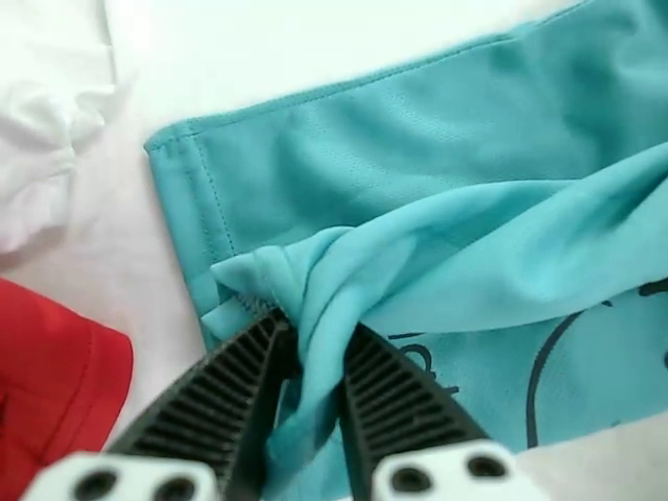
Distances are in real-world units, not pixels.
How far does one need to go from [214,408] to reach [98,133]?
5.08 inches

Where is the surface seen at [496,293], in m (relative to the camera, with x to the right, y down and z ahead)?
(0.045, 0.012, 0.131)

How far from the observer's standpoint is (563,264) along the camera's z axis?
0.136m

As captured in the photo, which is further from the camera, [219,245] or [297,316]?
[219,245]

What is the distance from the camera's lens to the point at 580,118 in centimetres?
16.1

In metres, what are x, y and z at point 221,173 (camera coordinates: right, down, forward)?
(-0.040, -0.028, 0.170)

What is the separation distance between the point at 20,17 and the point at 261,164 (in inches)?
4.24

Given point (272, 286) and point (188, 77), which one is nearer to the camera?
point (272, 286)

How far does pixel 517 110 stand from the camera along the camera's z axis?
16.4cm

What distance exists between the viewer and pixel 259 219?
16.7 cm

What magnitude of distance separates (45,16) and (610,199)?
20.5 centimetres

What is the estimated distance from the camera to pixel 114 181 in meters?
0.176

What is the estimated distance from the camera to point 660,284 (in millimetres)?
152

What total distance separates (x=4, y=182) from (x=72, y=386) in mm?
72

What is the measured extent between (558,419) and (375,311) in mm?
75

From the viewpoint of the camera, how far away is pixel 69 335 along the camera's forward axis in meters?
0.152

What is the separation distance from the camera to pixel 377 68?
17.2 cm

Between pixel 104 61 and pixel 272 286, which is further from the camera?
pixel 104 61

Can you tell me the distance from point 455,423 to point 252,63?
0.473ft

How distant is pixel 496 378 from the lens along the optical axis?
0.154m

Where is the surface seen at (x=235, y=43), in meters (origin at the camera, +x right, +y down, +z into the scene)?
(-0.037, -0.077, 0.176)
